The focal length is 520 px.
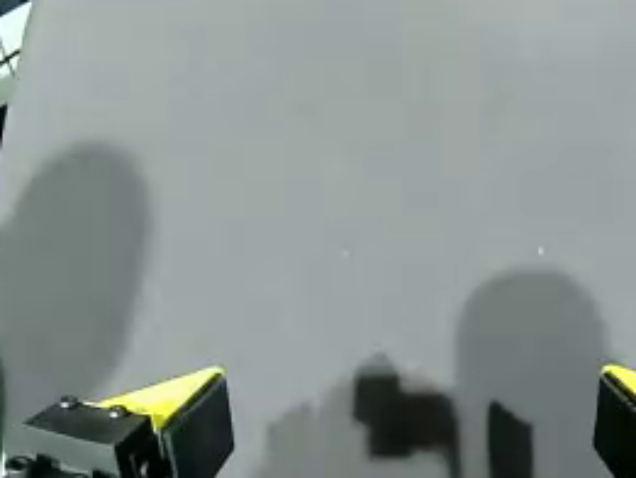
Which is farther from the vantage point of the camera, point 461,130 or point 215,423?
point 461,130

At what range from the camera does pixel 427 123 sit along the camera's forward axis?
0.903 ft

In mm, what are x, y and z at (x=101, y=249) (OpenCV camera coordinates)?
(-136, 9, 303)

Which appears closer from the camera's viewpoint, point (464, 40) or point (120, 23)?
point (464, 40)

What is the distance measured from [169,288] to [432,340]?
147mm

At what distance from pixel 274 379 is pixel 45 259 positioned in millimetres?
177

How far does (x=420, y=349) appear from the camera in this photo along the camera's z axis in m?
0.245

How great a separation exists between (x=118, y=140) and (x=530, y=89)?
260mm

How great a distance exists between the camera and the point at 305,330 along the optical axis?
0.856 ft

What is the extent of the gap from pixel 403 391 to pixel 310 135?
0.486 feet

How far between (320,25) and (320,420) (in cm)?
23.4

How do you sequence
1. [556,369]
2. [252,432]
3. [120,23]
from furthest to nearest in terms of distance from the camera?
[120,23] > [252,432] > [556,369]

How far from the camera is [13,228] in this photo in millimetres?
327

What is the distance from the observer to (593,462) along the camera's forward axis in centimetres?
20.9

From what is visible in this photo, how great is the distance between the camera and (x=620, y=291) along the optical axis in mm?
227

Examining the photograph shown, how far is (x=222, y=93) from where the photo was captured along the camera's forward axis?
0.312 m

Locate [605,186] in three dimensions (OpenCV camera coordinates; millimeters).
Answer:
(151, -26, 242)

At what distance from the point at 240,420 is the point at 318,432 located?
42 millimetres

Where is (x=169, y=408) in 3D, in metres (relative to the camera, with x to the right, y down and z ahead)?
(-0.029, 0.033, 0.094)

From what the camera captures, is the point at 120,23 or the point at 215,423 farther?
the point at 120,23

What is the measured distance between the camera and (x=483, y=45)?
0.921ft

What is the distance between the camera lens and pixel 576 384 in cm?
22.1

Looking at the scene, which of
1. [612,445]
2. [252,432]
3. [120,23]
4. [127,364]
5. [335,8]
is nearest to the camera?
[612,445]
